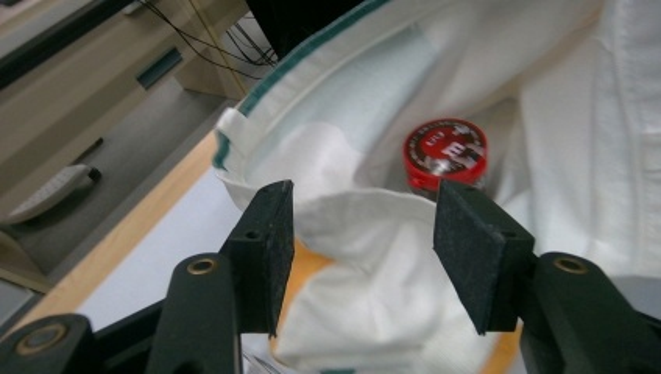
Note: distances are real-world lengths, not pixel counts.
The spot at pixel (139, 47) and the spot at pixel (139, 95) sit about 0.18m from each other.
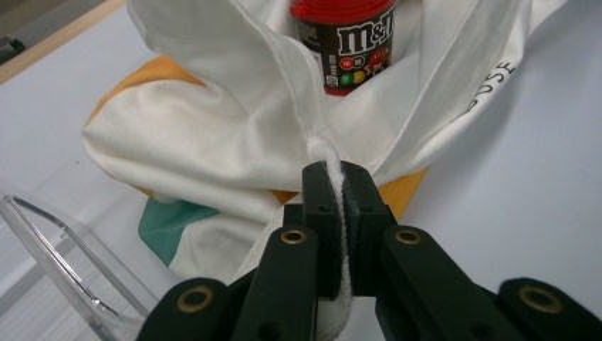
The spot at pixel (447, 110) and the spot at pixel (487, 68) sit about 0.04m from each other.
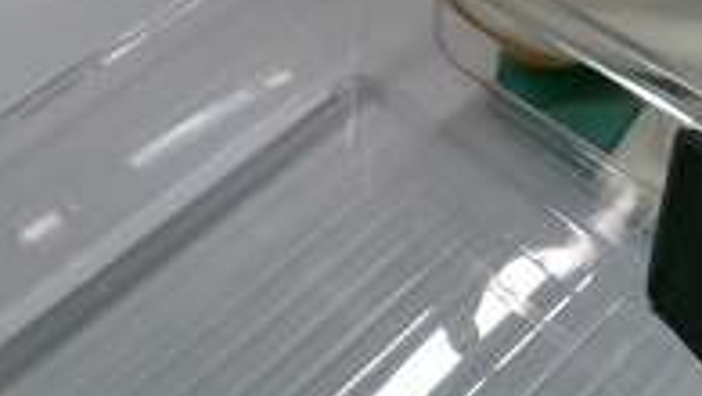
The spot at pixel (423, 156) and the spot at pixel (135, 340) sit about 0.11m from each other.
